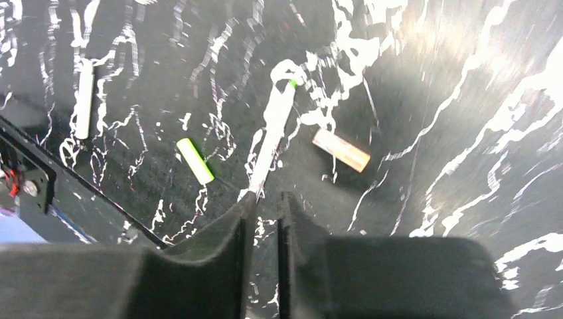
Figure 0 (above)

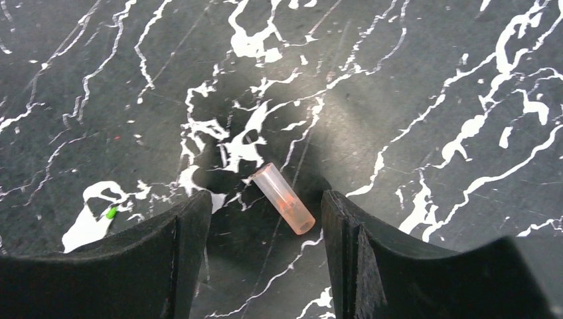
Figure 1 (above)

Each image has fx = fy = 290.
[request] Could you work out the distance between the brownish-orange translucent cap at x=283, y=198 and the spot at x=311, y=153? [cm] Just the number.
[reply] 2.7
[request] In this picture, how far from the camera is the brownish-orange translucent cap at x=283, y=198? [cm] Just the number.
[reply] 14.9
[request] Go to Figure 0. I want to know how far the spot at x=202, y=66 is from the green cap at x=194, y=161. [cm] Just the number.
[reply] 7.7
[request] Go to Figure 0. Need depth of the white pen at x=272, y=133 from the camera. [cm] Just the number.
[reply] 21.8
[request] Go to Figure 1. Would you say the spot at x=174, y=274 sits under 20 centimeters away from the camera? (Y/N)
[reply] Y.
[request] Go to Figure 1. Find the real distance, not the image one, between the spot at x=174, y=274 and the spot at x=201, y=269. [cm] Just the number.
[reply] 7.3
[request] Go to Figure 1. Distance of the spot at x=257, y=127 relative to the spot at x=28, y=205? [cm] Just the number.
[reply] 12.8
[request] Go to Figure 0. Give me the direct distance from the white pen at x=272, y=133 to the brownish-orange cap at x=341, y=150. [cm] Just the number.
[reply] 5.4
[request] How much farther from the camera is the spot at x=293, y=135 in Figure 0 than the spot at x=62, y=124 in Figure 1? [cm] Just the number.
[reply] 6.8
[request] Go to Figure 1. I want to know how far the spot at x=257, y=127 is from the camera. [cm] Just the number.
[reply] 14.7
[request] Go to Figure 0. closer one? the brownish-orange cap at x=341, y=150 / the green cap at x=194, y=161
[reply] brownish-orange cap
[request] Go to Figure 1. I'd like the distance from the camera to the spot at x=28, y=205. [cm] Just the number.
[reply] 15.1
